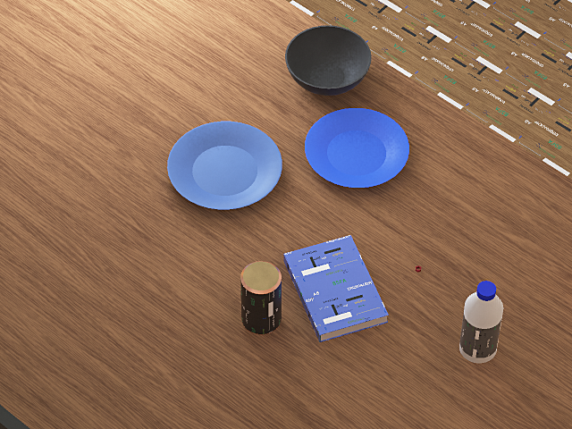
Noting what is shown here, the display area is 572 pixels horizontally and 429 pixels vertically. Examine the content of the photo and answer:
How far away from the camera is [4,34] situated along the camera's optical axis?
355.2 centimetres

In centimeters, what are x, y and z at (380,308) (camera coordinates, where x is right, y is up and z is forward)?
(15.6, -15.6, 313.9)

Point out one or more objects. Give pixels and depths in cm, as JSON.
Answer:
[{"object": "book", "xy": [335, 288], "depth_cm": 316.5}, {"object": "plate", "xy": [224, 165], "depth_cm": 335.1}]

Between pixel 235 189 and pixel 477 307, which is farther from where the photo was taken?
pixel 235 189

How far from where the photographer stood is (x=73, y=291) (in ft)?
10.449

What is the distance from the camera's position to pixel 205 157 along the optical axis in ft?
11.031

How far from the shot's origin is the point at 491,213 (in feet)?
10.803

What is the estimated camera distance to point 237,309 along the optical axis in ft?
10.379

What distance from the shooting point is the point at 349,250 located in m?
3.213

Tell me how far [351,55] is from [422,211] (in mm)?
369

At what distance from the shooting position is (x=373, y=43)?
14.834ft

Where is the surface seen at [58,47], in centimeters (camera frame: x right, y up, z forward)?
(-42.3, 31.0, 353.1)

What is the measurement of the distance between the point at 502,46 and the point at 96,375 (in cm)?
178.2

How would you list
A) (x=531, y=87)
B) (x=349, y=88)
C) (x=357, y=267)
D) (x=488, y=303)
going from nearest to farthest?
(x=488, y=303) → (x=357, y=267) → (x=349, y=88) → (x=531, y=87)

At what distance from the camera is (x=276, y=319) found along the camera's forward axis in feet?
10.217

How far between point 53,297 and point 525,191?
2.758 feet

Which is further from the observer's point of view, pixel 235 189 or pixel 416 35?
pixel 416 35

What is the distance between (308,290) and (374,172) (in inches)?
11.56
